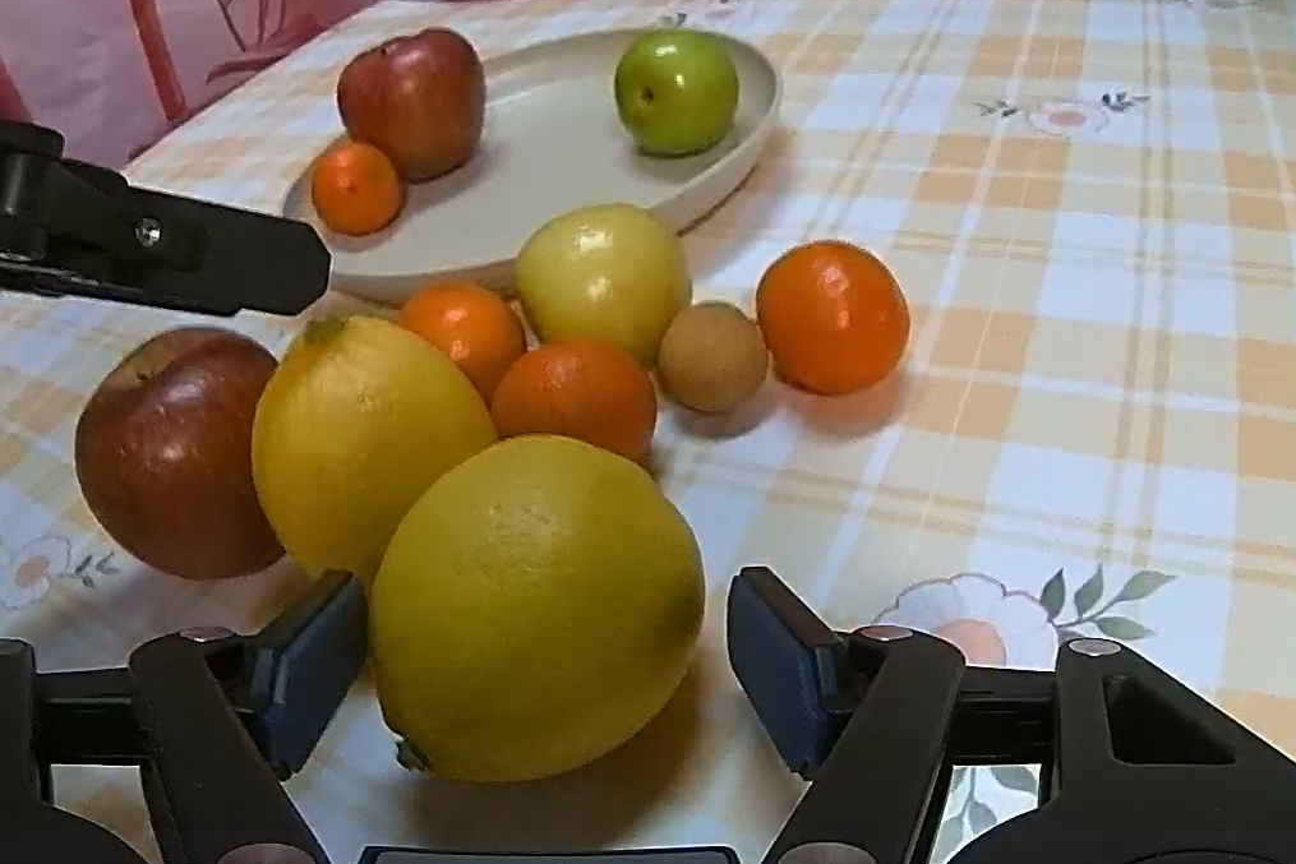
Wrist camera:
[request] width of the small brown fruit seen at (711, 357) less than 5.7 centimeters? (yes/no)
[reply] Yes
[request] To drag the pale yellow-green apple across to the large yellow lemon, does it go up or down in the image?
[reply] Down
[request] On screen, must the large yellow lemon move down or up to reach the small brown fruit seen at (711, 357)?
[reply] Up
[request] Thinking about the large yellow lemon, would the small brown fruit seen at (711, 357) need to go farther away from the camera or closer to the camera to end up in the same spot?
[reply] Closer
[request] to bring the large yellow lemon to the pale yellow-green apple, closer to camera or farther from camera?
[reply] Farther
